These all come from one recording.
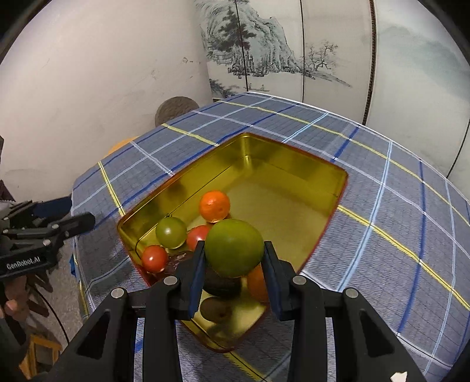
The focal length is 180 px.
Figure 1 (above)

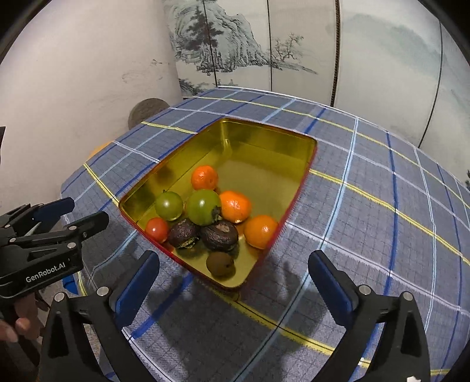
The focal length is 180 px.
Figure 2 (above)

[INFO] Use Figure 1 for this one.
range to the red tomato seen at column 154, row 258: 17cm
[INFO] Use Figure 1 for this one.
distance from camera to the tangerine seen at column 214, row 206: 20cm
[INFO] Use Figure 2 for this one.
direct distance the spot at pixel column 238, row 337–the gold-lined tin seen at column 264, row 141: 28cm
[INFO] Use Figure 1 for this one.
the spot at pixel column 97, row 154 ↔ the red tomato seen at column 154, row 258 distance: 162cm
